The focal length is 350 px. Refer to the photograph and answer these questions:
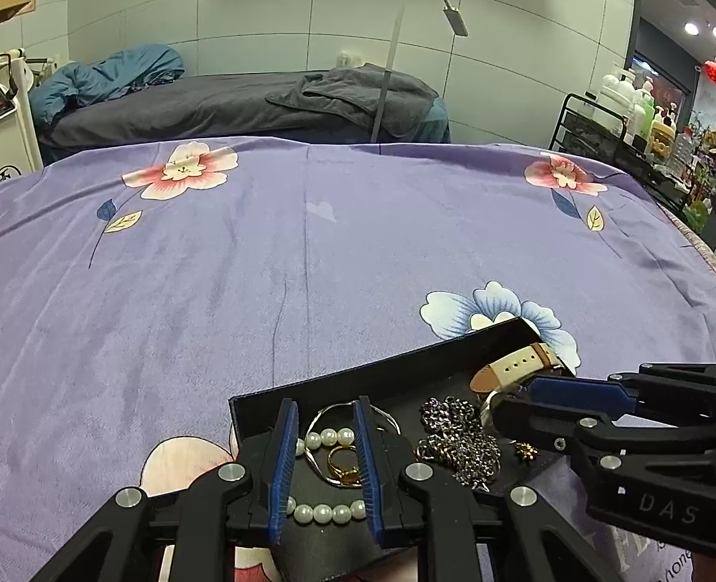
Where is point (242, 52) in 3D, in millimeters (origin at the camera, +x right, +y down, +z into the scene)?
(-497, -1124, 1256)

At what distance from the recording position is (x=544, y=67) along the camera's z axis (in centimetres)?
104.1

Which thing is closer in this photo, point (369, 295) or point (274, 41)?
point (369, 295)

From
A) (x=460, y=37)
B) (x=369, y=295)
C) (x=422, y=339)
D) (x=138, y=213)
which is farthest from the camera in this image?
(x=460, y=37)

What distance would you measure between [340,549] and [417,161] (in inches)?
19.98

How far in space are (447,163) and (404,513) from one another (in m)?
0.525

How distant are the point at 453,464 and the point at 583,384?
0.282ft

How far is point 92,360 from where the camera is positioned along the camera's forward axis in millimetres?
188

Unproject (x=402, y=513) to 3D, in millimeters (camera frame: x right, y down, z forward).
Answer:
(12, 51, 68)

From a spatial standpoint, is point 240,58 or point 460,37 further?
point 240,58

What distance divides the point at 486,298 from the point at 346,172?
0.869ft

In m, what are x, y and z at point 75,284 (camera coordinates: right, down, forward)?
(-0.257, -0.012, 0.238)

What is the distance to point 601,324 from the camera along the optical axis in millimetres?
280

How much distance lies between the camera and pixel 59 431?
0.142m

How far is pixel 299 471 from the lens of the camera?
16.5 cm

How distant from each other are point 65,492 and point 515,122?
1619 millimetres

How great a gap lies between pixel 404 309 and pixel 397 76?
32.29 inches

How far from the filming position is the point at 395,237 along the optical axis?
35.3 centimetres

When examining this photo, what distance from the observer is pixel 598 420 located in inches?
3.77

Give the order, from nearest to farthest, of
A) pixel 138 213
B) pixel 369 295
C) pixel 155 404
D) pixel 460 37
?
pixel 155 404, pixel 369 295, pixel 138 213, pixel 460 37

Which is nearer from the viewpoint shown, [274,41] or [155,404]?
[155,404]

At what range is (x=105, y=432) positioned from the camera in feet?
0.504

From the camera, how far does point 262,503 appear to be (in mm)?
67
